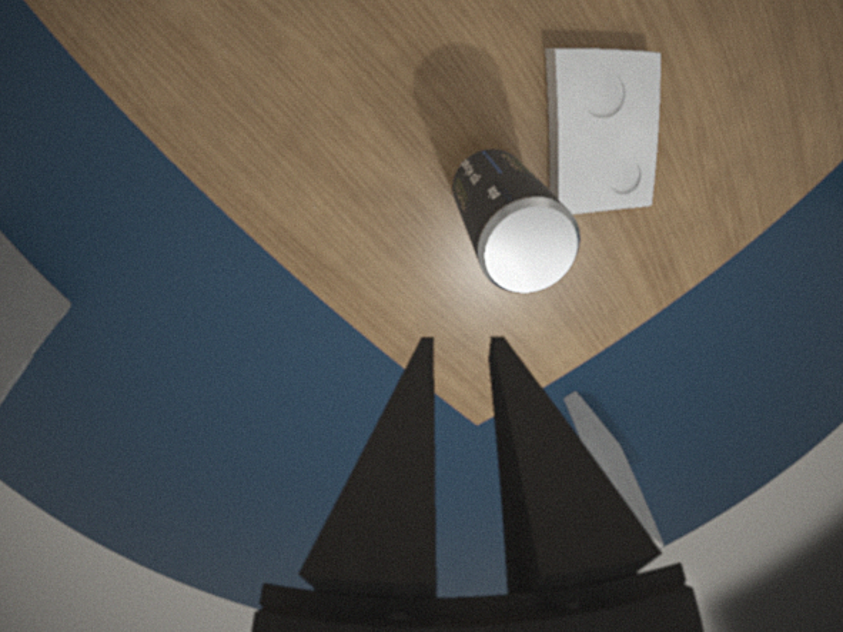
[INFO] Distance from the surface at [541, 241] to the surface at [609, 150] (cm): 14.1
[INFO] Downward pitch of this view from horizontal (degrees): 53
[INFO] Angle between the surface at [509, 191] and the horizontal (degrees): 90
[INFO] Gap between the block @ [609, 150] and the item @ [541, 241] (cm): 2.2
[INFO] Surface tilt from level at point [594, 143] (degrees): 0
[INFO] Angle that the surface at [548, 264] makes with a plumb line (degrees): 90
